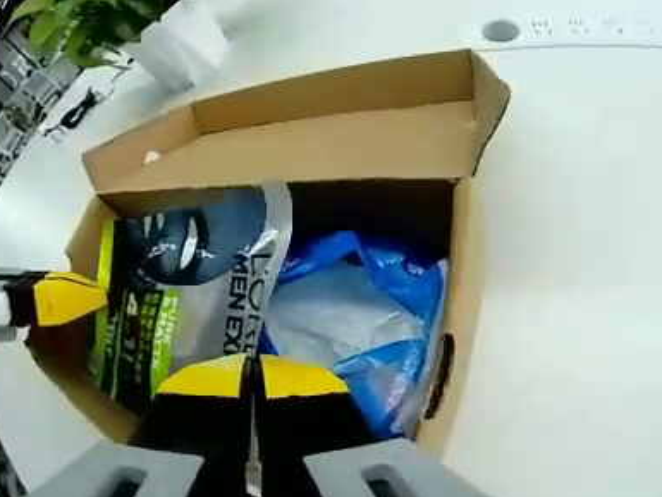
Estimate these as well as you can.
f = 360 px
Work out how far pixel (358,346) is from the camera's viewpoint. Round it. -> I'd say 16 centimetres.
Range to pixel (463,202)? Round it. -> Approximately 13 centimetres.
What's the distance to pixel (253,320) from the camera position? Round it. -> It's about 13 centimetres away.
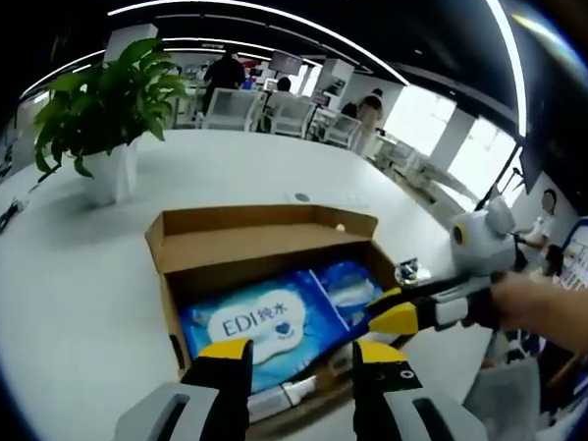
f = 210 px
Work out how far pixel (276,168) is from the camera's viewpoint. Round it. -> I'd say 65 centimetres.
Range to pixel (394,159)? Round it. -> Approximately 420 centimetres.
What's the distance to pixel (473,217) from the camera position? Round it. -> It's about 15 centimetres away.
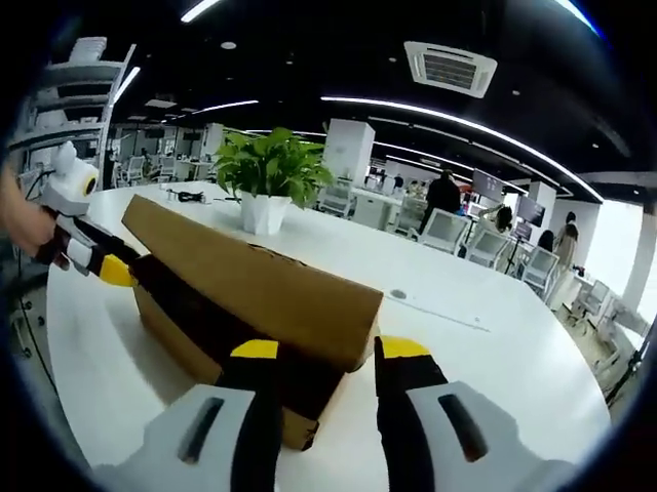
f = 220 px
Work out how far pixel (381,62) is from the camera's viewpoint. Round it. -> I'd say 202 centimetres.
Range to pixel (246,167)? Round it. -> Approximately 57 centimetres.
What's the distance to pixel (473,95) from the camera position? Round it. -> It's about 173 centimetres away.
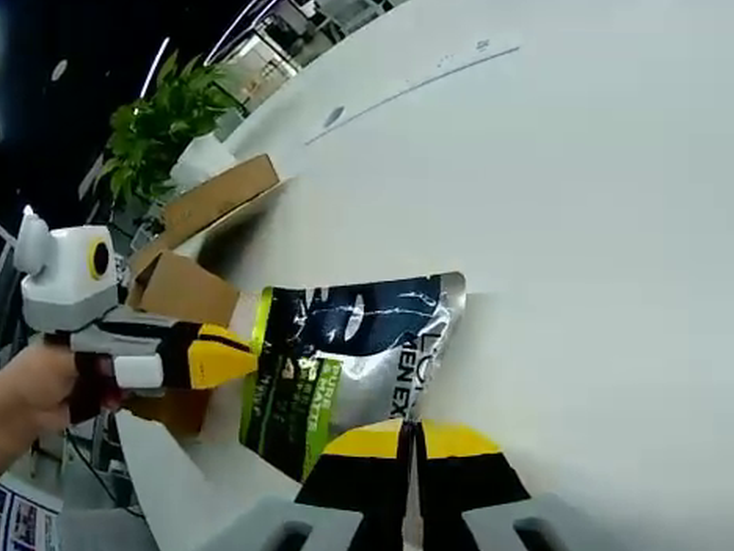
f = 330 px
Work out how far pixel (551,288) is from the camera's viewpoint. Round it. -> I'd say 12 centimetres.
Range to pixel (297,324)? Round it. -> Approximately 20 centimetres.
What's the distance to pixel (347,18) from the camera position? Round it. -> It's about 246 centimetres away.
